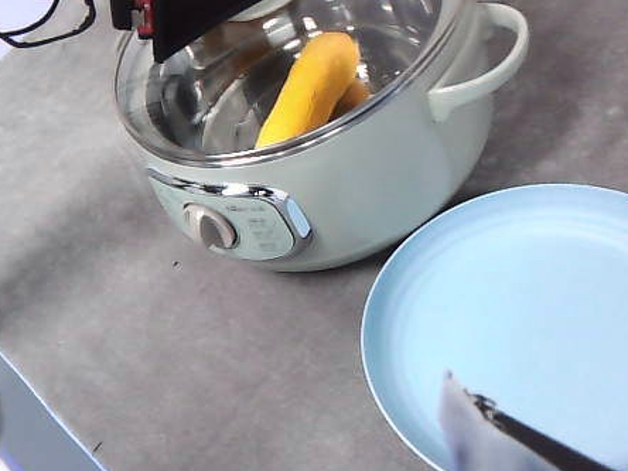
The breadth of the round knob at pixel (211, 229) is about 3.8 centimetres.
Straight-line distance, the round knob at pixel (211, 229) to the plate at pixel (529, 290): 19.8 centimetres.
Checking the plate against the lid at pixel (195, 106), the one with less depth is the plate.
